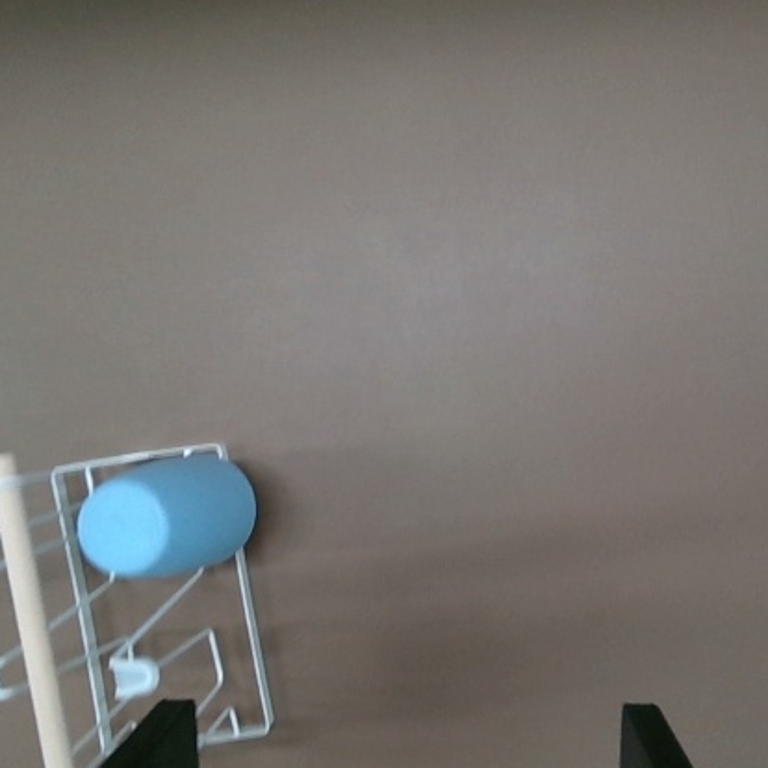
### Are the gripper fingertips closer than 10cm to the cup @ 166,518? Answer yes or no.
No.

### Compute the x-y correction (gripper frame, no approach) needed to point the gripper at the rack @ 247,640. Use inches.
To line the gripper up with the rack @ 247,640 in its own frame, it should move 6.1in to the left and 4.9in down.

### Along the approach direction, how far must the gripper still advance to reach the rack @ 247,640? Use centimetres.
Projected onto the approach axis, the distance from the fingertips to the rack @ 247,640 comes to 38.4cm.

